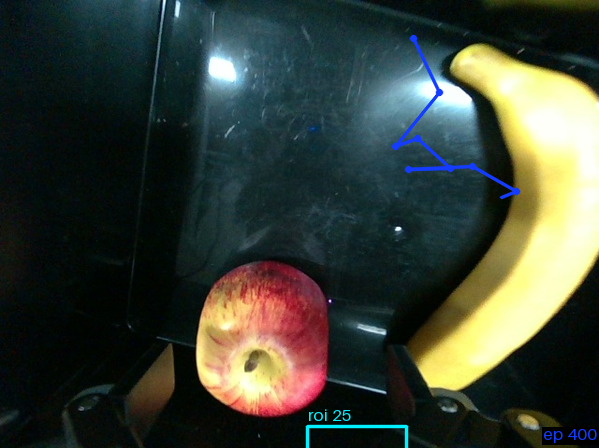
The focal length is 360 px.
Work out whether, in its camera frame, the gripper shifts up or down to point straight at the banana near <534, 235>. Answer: up
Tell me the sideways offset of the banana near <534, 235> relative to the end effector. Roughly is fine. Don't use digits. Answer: five inches right
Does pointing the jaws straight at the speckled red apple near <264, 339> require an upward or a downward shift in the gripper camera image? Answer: up
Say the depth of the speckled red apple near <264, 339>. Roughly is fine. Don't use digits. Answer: six inches
